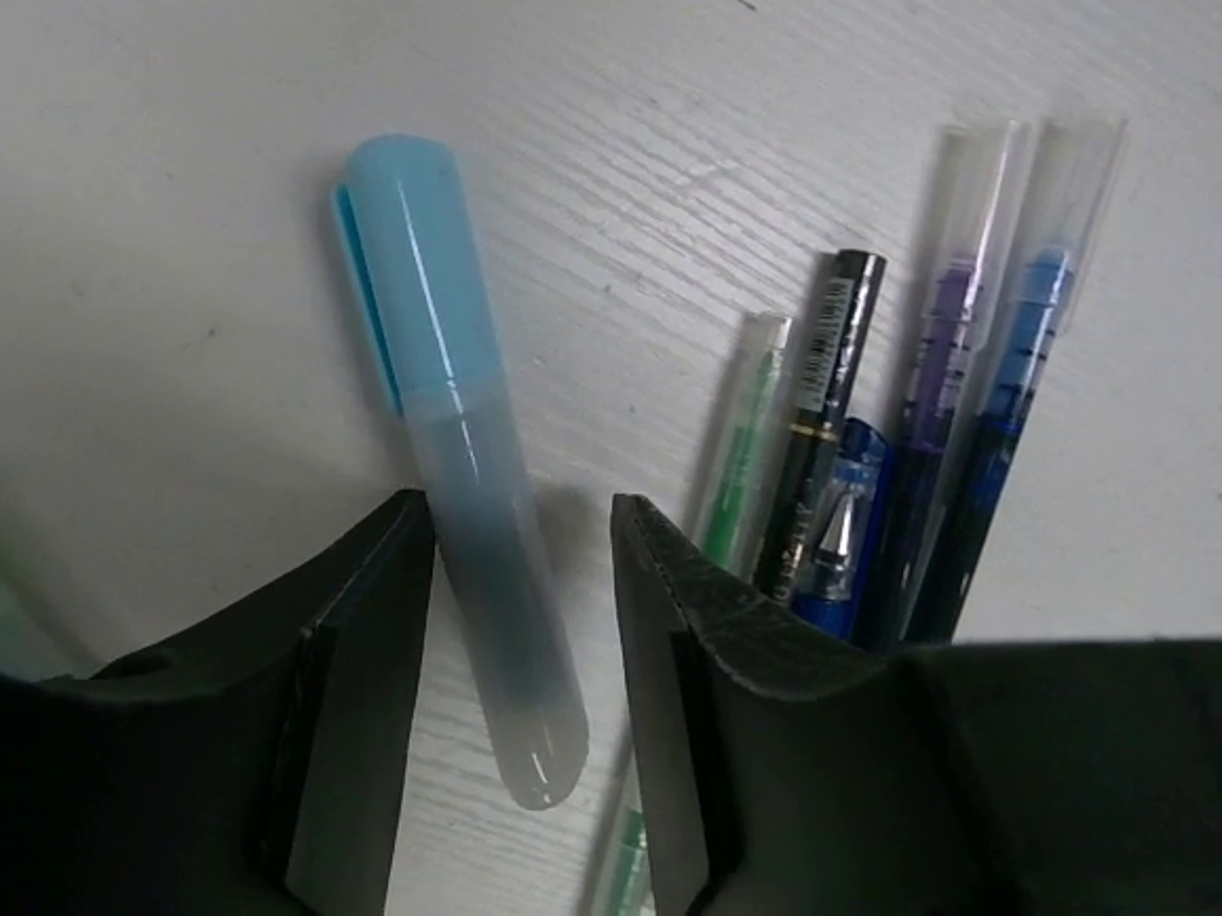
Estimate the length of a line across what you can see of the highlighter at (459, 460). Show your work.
Real size ≈ 12.3 cm
Edges: (383, 138), (542, 808)
Apparent size = sqrt((542 - 383)^2 + (808 - 138)^2) = 689 px
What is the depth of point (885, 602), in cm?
16.6
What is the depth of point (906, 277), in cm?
16.4
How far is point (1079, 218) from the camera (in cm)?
16.8
